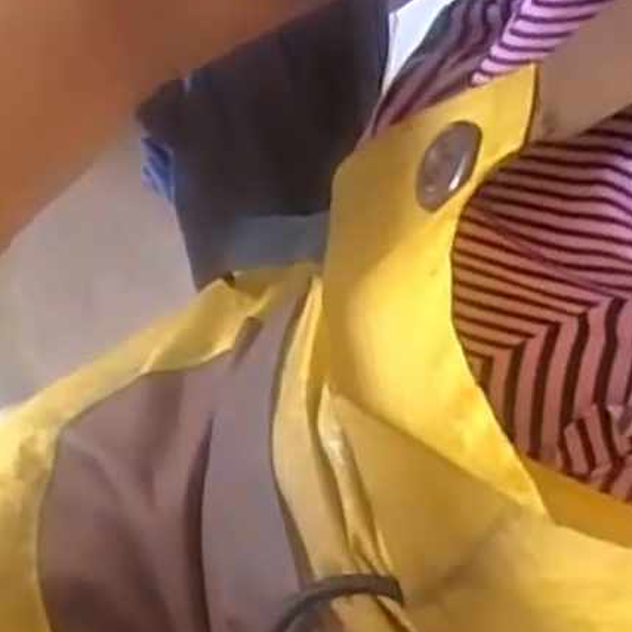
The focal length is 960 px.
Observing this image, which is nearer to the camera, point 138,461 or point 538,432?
point 538,432

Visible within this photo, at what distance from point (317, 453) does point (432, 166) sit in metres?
0.109

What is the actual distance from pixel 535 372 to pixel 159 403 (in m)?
0.199

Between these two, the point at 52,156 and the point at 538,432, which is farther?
the point at 52,156

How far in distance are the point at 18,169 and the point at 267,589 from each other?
0.157 m

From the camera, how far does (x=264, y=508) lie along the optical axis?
0.335 meters

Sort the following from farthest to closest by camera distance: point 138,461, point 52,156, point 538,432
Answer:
point 138,461 → point 52,156 → point 538,432

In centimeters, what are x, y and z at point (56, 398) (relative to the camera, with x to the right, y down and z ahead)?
(-11.9, 3.9, 43.4)

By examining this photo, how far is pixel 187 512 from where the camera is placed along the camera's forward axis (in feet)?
1.201

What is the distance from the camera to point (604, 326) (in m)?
0.231

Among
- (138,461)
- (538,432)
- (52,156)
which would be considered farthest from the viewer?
(138,461)

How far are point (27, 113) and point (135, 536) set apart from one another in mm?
171

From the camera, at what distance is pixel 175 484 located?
374 mm

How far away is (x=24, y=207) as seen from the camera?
27.9 cm

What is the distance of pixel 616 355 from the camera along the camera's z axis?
0.231m

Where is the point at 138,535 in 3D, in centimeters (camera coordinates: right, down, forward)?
(-7.0, 8.6, 36.9)

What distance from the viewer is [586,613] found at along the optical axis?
23.4 centimetres

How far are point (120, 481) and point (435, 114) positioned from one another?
20.0 centimetres

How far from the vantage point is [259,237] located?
1.305 feet

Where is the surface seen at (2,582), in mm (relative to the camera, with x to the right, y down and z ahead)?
(-129, 110, 382)

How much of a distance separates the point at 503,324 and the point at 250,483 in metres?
0.136

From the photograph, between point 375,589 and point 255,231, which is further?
point 255,231

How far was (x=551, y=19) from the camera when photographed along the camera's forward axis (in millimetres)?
234
